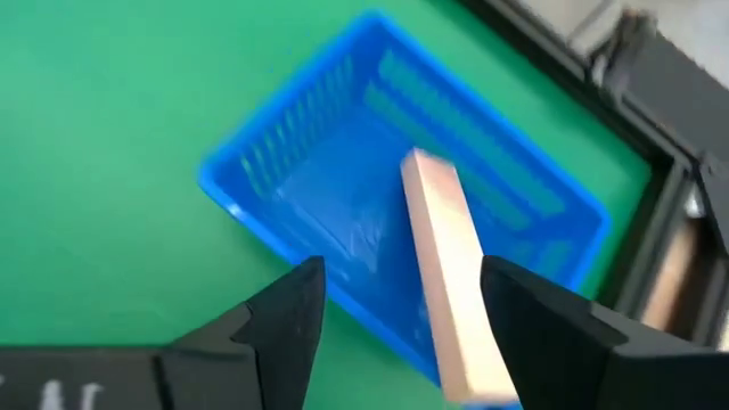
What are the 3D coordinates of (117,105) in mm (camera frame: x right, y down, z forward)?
(-125, -51, 183)

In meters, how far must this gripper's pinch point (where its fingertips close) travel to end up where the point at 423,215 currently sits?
0.063

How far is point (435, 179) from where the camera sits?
181 millimetres

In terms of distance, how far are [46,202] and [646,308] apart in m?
0.320

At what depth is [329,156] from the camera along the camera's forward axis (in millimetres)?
199

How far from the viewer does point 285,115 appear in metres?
0.148

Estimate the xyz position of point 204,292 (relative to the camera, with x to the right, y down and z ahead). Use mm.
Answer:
(-76, 40, 171)

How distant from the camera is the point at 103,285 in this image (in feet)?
0.533

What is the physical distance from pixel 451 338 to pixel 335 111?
12.1 centimetres

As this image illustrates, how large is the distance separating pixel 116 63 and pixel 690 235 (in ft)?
1.160

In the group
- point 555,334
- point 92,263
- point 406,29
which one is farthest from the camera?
point 406,29

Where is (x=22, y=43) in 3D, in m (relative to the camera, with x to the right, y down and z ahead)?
(-0.170, -0.080, 0.179)

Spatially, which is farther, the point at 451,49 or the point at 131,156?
the point at 451,49

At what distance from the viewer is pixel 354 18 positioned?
0.229 m

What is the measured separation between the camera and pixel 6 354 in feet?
0.110

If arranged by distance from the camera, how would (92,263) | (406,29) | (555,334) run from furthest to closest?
(406,29) → (92,263) → (555,334)

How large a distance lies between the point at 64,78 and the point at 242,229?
11.6cm

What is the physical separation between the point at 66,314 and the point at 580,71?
12.50 inches

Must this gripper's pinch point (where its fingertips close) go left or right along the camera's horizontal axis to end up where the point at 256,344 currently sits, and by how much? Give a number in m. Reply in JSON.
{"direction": "left", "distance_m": 0.028}

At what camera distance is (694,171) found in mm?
239

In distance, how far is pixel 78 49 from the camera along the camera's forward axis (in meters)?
0.185

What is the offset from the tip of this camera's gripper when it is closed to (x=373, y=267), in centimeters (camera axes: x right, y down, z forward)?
(-0.6, 1.3, 8.2)

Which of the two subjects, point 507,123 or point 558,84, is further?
point 558,84

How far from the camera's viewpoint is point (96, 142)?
0.579ft

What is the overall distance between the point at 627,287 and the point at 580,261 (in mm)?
84

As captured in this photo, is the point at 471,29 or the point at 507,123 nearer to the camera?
the point at 507,123

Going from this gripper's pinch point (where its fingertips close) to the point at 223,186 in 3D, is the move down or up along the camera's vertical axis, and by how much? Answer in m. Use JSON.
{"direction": "up", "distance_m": 0.026}
